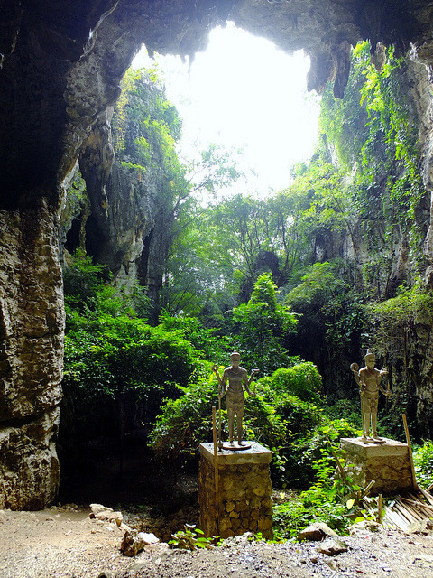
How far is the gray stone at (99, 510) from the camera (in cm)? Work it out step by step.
Opposite edges: (90, 512), (113, 511)
True span: about 33.1 cm
Span in pixels = sqrt((113 - 90)^2 + (512 - 511)^2) = 23 px
Focal length: about 320 px
Depth = focal length * true span / span in pixels = 320 * 33.1 / 23 = 460.5 cm
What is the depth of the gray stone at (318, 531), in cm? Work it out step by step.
Opposite edges: (297, 536), (338, 536)
True span: about 40.2 cm
Span in pixels = 338 - 297 = 41 px
Depth = focal length * true span / span in pixels = 320 * 40.2 / 41 = 313.8 cm
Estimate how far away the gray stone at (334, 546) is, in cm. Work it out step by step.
Opposite edges: (316, 547), (347, 547)
True span: about 27.4 cm
Span in pixels = 347 - 316 = 31 px
Depth = focal length * true span / span in pixels = 320 * 27.4 / 31 = 282.8 cm
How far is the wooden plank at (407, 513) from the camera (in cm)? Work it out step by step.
Opposite edges: (391, 507), (419, 507)
True span: about 33.7 cm
Span in pixels = 419 - 391 = 28 px
Depth = focal length * true span / span in pixels = 320 * 33.7 / 28 = 385.1 cm
